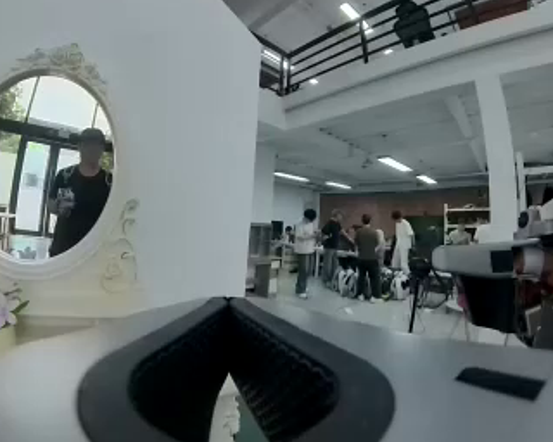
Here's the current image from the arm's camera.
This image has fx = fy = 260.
Query: Which is further into the scene, the spot at (123, 116) or the spot at (353, 266)?
Result: the spot at (353, 266)
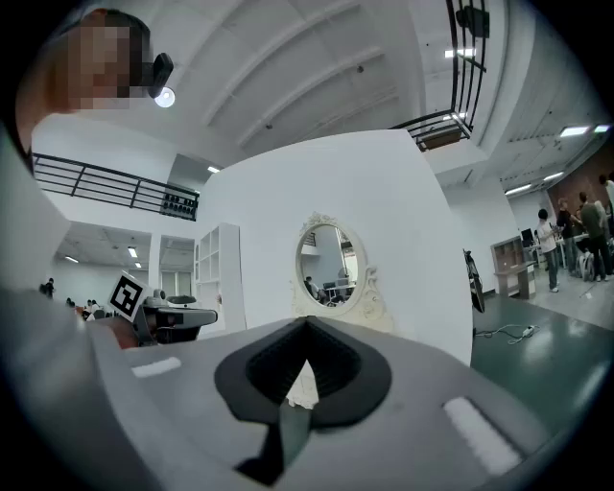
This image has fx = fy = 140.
Query: Which is further into the scene, the spot at (233, 231) or the spot at (318, 251)?
Result: the spot at (233, 231)
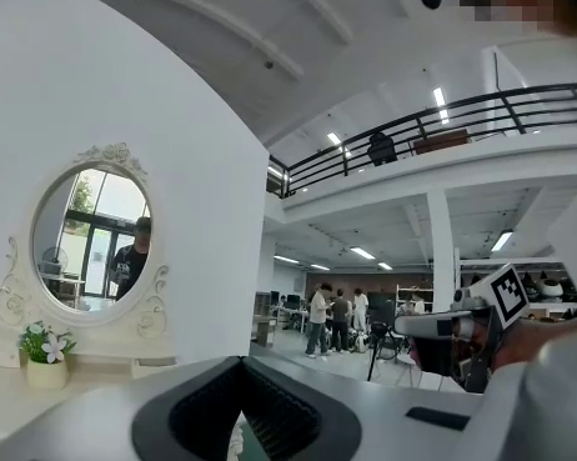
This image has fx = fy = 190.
Query: Which is further into the scene, the spot at (140, 350) or the spot at (135, 158)?
Result: the spot at (135, 158)
